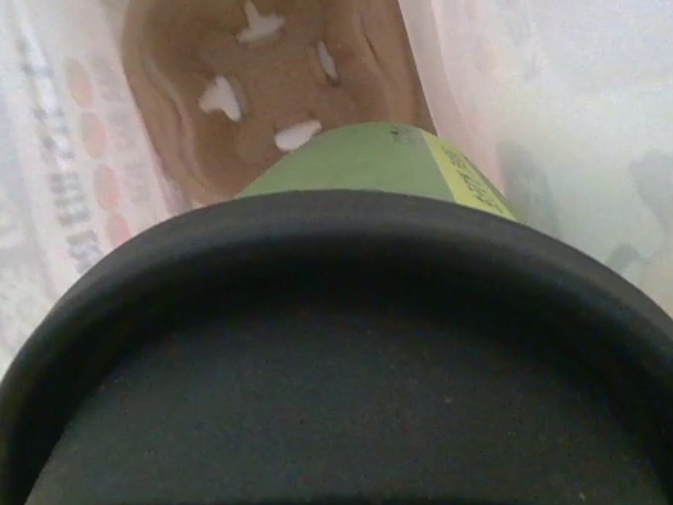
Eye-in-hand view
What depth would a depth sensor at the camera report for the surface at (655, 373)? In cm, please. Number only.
5.7
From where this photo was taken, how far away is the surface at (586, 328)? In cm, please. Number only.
5.7
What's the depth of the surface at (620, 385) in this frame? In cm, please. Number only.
6.0
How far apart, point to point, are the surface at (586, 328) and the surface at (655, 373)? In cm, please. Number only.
0.8
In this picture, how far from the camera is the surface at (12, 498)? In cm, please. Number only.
7.5
